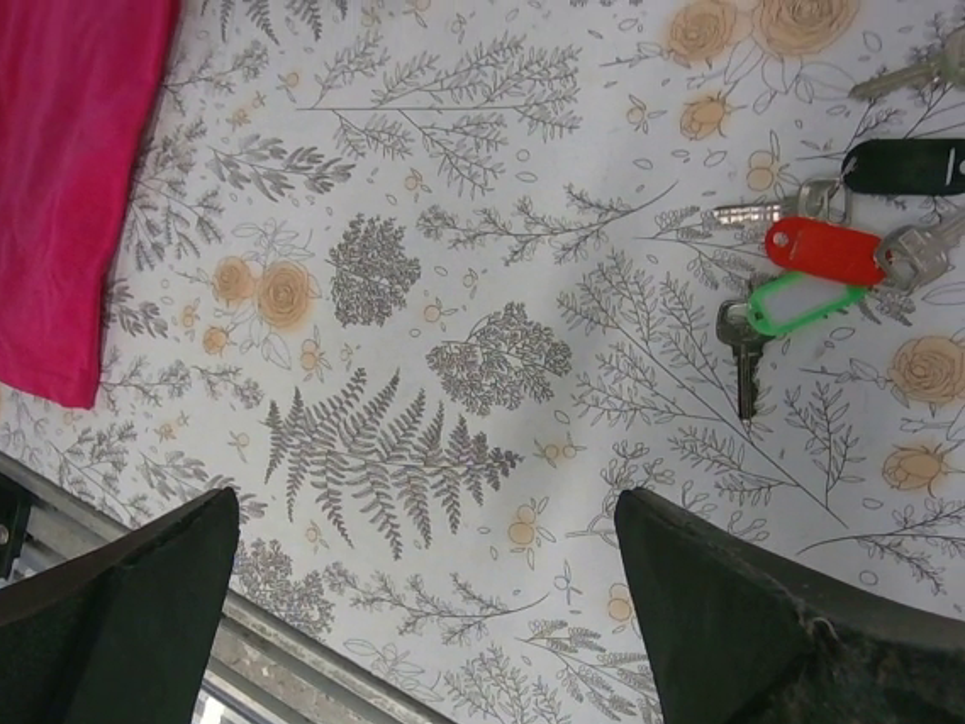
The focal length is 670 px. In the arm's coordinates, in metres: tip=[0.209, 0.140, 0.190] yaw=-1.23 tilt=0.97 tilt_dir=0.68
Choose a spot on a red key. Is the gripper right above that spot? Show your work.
Red key: at (801, 245)
Where the gripper would land: (598, 459)
Offset right in the image ≈ 0.085 m
Offset up in the image ≈ 0.090 m
Image right, in the arm's axes = (cos(yaw), sin(yaw)) = (cos(-1.23), sin(-1.23)) = (0.334, -0.942)
Image up, in the arm's axes = (-sin(yaw), cos(yaw)) = (0.942, 0.334)
Move = offset right · image right + offset up · image up = 0.085 · (0.334, -0.942) + 0.090 · (0.942, 0.334) = (0.113, -0.050) m
New position = tip + move = (0.209, 0.140) + (0.113, -0.050) = (0.322, 0.090) m
Length of the move = √(0.113² + (-0.050)²) = 0.124 m
Lined up (within 0.02 m)? 0.124 ≥ 0.02, so no
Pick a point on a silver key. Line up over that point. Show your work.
Silver key: at (928, 68)
Where the gripper would land: (598, 459)
Offset right in the image ≈ 0.130 m
Offset up in the image ≈ 0.157 m
Image right, in the arm's axes = (cos(yaw), sin(yaw)) = (cos(-1.23), sin(-1.23)) = (0.334, -0.942)
Image up, in the arm's axes = (-sin(yaw), cos(yaw)) = (0.942, 0.334)
Move = offset right · image right + offset up · image up = 0.130 · (0.334, -0.942) + 0.157 · (0.942, 0.334) = (0.191, -0.070) m
New position = tip + move = (0.209, 0.140) + (0.191, -0.070) = (0.400, 0.070) m
Length of the move = √(0.191² + (-0.070)²) = 0.203 m
Lined up to begin with (within 0.02 m)? 0.203 ≥ 0.02, so no
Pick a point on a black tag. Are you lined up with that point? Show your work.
Black tag: at (891, 165)
Where the gripper would land: (598, 459)
Offset right in the image ≈ 0.117 m
Offset up in the image ≈ 0.120 m
Image right, in the arm's axes = (cos(yaw), sin(yaw)) = (cos(-1.23), sin(-1.23)) = (0.334, -0.942)
Image up, in the arm's axes = (-sin(yaw), cos(yaw)) = (0.942, 0.334)
Move = offset right · image right + offset up · image up = 0.117 · (0.334, -0.942) + 0.120 · (0.942, 0.334) = (0.152, -0.070) m
New position = tip + move = (0.209, 0.140) + (0.152, -0.070) = (0.361, 0.070) m
Length of the move = √(0.152² + (-0.070)²) = 0.167 m
Lined up (within 0.02 m)? 0.167 ≥ 0.02, so no
